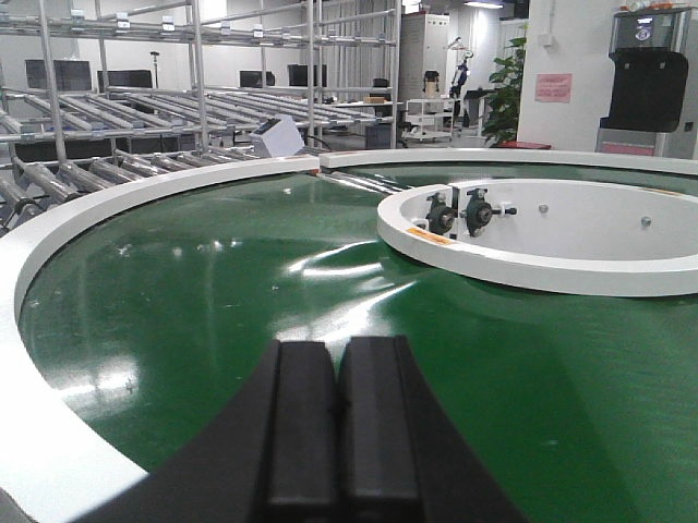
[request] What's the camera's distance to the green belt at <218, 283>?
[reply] 66.8 centimeters
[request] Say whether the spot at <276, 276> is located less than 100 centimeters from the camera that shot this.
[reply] yep
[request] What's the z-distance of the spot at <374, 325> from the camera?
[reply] 55.9 centimeters
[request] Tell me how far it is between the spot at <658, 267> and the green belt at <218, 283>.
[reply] 51.8 centimeters
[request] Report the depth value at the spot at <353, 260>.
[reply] 75.7 centimeters
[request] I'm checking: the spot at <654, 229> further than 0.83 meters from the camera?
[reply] yep
